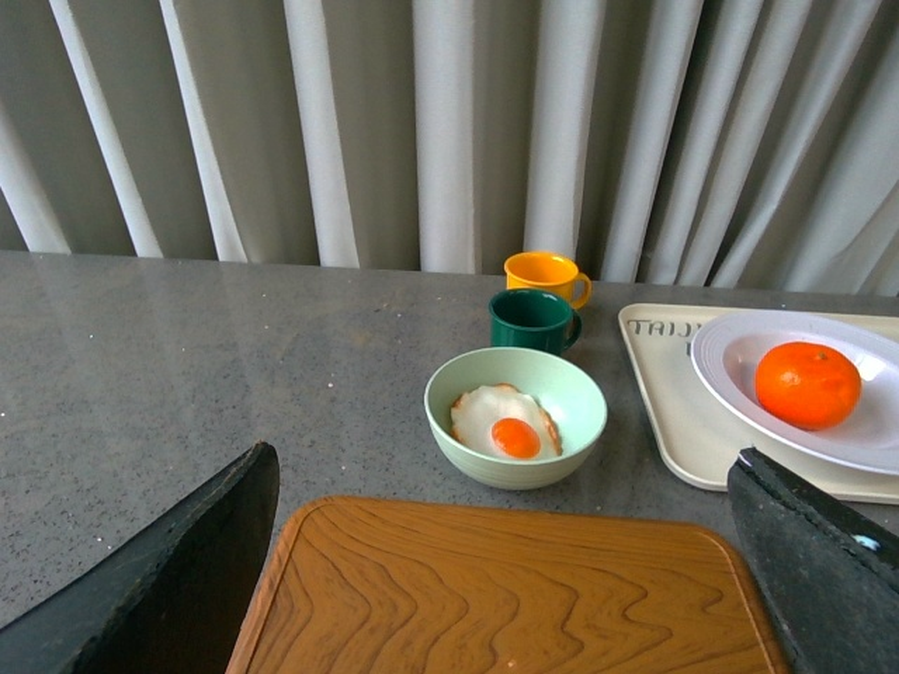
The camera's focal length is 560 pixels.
1. For alignment with the orange near 806,382, is a left correction of the hand required? Format: JSON
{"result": false}
2. how far forward along the gripper's axis is the orange near 806,382 relative to the finger tips
Answer in cm. Format: JSON
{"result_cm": 27.4}
